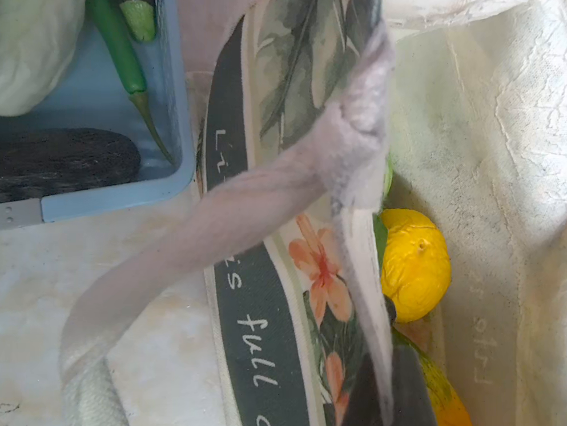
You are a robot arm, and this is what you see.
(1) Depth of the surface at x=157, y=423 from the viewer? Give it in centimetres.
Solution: 29.9 centimetres, roughly.
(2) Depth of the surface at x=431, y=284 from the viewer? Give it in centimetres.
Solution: 25.2 centimetres, roughly.
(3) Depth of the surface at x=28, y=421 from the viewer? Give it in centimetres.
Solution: 28.5 centimetres, roughly.
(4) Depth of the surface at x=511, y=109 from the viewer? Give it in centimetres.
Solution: 18.6 centimetres, roughly.
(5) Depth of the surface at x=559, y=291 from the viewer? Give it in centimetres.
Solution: 20.1 centimetres, roughly.
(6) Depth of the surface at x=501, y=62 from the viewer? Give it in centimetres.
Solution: 17.4 centimetres, roughly.
